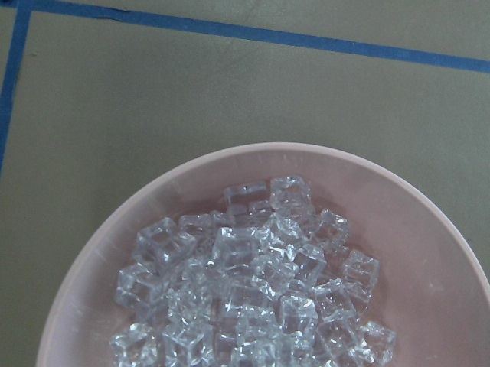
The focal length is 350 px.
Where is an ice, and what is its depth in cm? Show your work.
Location: (135, 348)
Edge pixels: (110, 344), (156, 344)
Size in the image = 156 - 110 = 46 px
True size ≈ 2.4 cm
Depth = focal length × true size / size in the image = 350 × 2.4 / 46 = 18.3 cm
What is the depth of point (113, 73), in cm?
25.5
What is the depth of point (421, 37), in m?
0.283
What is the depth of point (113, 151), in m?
0.249
